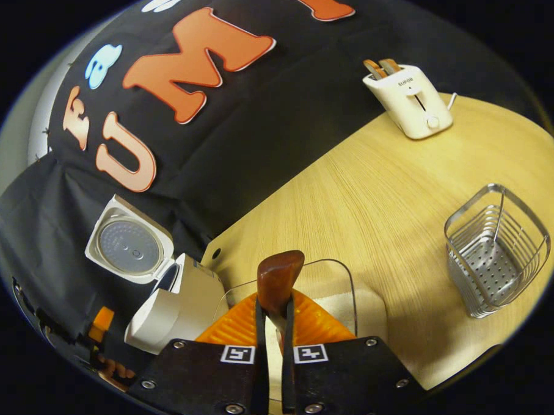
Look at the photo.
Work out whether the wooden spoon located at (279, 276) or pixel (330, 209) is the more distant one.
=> pixel (330, 209)
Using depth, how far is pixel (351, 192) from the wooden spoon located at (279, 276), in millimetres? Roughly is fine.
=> ~336 mm
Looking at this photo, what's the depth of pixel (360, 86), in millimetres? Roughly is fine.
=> ~397 mm
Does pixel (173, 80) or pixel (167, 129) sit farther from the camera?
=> pixel (167, 129)
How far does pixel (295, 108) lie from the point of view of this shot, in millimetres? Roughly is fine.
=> ~453 mm
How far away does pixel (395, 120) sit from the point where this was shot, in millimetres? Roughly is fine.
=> ~338 mm
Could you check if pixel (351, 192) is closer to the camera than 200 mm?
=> nope
